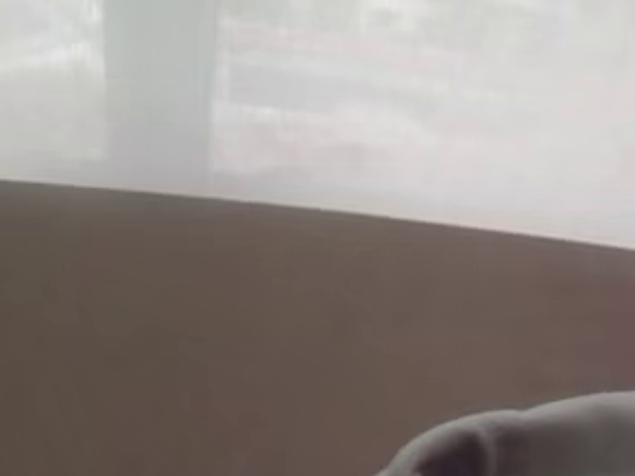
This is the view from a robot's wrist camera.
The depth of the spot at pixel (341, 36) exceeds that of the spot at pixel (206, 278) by 12.0 centimetres.
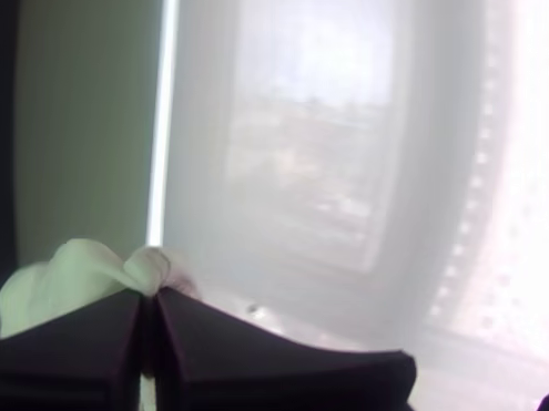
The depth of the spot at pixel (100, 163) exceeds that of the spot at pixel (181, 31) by 12.5 centimetres.
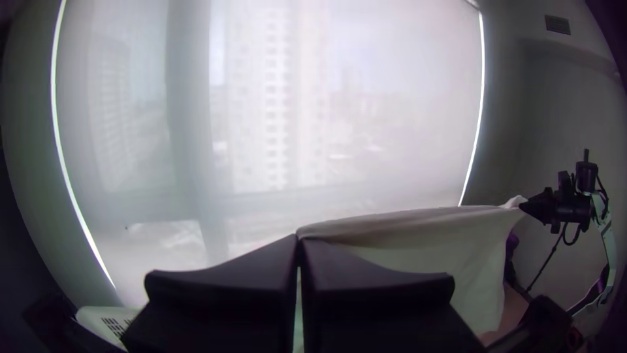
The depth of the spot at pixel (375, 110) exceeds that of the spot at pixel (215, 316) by 45.5 centimetres.
